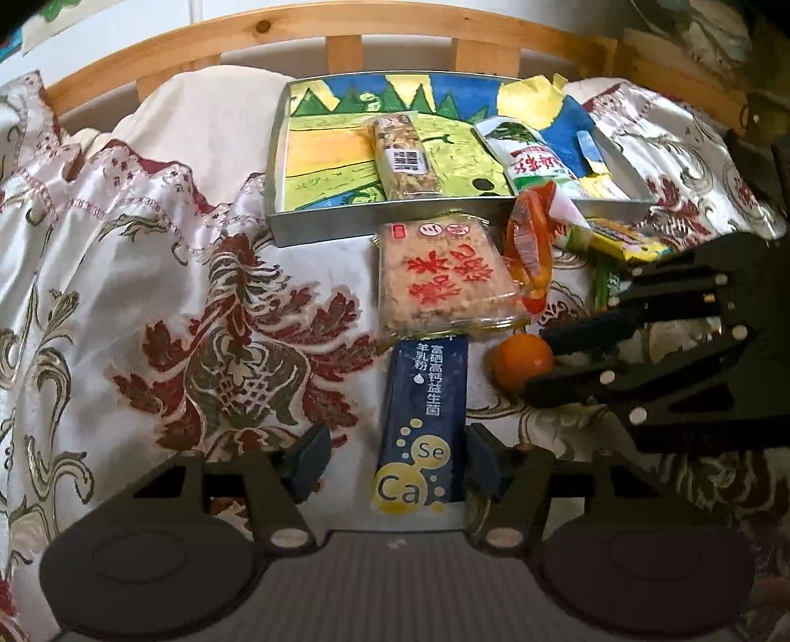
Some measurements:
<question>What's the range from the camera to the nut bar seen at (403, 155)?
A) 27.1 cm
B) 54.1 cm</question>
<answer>A</answer>
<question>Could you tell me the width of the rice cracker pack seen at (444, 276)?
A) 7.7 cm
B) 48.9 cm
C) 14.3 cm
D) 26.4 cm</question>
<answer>A</answer>
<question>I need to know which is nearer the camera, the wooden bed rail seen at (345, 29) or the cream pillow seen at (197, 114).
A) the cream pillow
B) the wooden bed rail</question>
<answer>A</answer>
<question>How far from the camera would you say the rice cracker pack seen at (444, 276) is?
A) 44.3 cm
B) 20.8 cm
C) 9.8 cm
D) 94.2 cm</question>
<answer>B</answer>
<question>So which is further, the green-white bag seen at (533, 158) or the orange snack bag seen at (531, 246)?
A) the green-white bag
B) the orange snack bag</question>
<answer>A</answer>
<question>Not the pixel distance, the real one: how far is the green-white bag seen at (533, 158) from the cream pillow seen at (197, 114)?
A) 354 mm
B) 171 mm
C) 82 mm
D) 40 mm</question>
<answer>A</answer>
